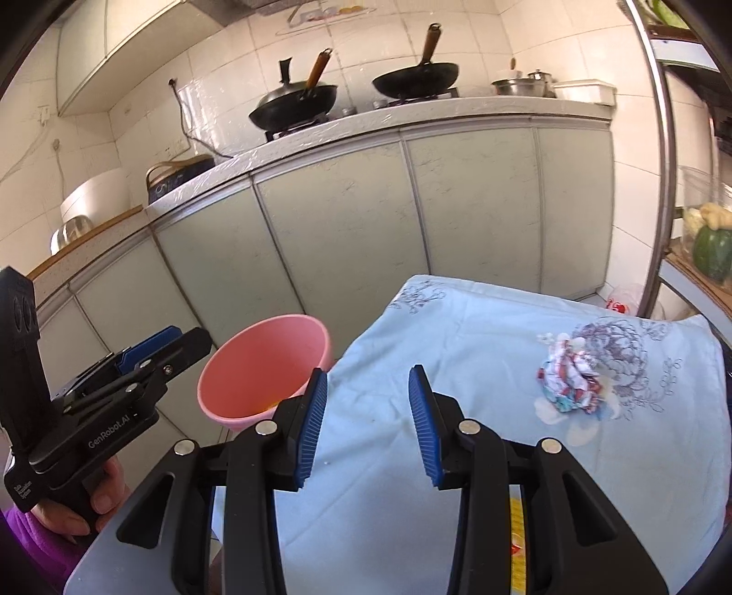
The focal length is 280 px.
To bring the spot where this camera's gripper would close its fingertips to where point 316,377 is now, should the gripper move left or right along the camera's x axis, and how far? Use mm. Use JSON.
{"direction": "left", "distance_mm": 22}

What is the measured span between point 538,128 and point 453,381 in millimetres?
757

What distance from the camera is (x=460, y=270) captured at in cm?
80.8

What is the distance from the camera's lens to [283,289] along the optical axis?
0.810m

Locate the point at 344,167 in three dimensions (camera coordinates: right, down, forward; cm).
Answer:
(-5.5, -33.2, 63.9)

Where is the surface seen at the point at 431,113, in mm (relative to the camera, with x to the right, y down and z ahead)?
(156, -457, 561)

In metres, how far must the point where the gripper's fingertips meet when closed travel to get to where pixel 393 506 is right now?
0.147

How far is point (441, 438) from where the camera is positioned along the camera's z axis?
0.245ft

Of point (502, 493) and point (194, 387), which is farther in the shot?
point (194, 387)

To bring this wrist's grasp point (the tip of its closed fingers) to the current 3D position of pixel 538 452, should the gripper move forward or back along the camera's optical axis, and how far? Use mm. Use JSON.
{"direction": "back", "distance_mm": 67}

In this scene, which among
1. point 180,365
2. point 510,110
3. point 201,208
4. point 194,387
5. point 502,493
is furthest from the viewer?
point 194,387

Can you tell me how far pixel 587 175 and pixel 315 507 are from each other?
106.7 centimetres

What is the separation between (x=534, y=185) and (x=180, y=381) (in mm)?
1192

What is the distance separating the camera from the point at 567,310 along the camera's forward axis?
29.3 centimetres

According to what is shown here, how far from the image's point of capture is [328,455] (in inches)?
9.57

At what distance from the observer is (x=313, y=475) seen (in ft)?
0.744

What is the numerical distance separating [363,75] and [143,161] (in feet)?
3.858

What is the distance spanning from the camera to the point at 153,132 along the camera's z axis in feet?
3.009

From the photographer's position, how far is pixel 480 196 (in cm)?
68.9

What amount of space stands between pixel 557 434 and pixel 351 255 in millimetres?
663

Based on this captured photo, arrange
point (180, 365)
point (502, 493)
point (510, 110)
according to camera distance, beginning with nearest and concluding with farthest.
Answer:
point (502, 493), point (180, 365), point (510, 110)

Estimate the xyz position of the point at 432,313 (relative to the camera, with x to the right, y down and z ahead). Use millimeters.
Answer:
(89, 15, 380)

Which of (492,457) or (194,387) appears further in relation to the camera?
(194,387)

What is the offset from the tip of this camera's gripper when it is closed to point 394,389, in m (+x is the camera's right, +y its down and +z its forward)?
(0.029, 0.059, 0.168)

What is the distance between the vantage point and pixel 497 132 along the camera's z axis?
1.941 ft

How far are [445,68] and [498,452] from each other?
0.975 m

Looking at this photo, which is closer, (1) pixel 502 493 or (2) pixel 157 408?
(1) pixel 502 493
